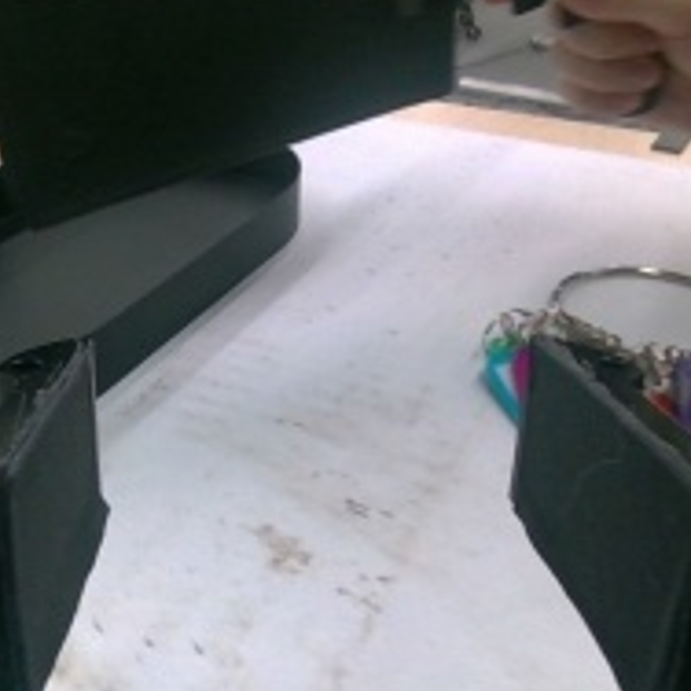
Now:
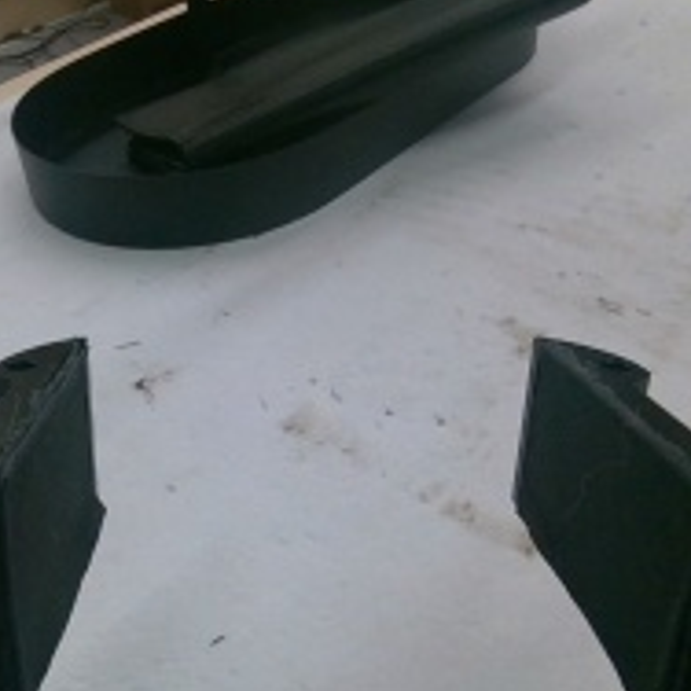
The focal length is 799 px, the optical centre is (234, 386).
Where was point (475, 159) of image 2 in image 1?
[242, 345]
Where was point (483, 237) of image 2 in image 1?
[246, 432]
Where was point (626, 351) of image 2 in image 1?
[370, 557]
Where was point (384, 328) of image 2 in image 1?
[148, 543]
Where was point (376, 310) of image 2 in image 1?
[142, 521]
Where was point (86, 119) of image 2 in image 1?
out of view
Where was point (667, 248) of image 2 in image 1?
[407, 441]
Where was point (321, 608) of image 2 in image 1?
out of view
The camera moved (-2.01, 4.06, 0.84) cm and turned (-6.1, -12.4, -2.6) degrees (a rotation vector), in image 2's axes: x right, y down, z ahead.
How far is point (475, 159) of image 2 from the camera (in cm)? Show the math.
In image 1: (242, 345)
Lens distortion: small
Corrected for the turn = (242, 345) rotated by (6.1, 12.4, 2.6) degrees = (423, 261)
Shift in y = 261 - 159 = 102 px
Pixels from centre = 261 - 386 = -125 px
Depth = (focal length × move down - pixels from centre × move ahead) / shift = (799 × 4.06 - (-125) × 0.84) / 102 = (3243.94 - (-105)) / 102 = 3348.94 / 102 = 32.8 cm
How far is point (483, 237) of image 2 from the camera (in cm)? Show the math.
In image 1: (246, 432)
Lens distortion: small
Corrected for the turn = (246, 432) rotated by (6.1, 12.4, 2.6) degrees = (422, 351)
Shift in y = 351 - 237 = 114 px
Pixels from centre = 351 - 386 = -35 px
Depth = (focal length × move down - pixels from centre × move ahead) / shift = (799 × 4.06 - (-35) × 0.84) / 114 = (3243.94 - (-29.4)) / 114 = 3273.34 / 114 = 28.7 cm
